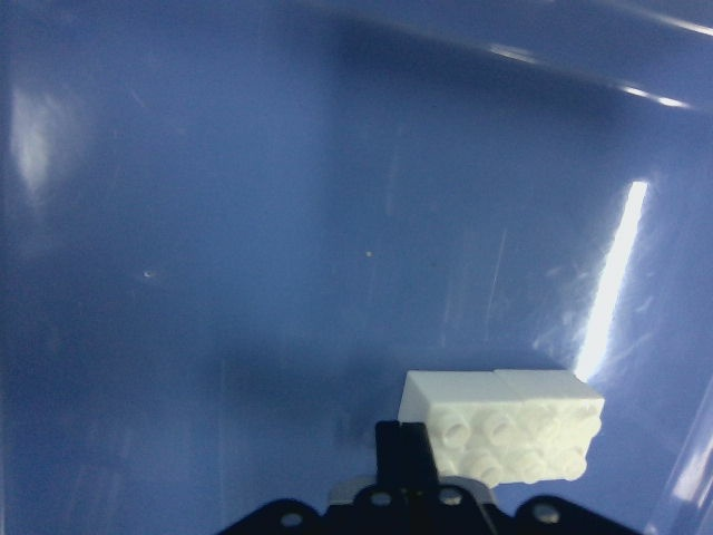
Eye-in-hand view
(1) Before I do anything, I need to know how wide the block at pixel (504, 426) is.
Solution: 35 millimeters
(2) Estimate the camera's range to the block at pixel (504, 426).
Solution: 157 millimeters
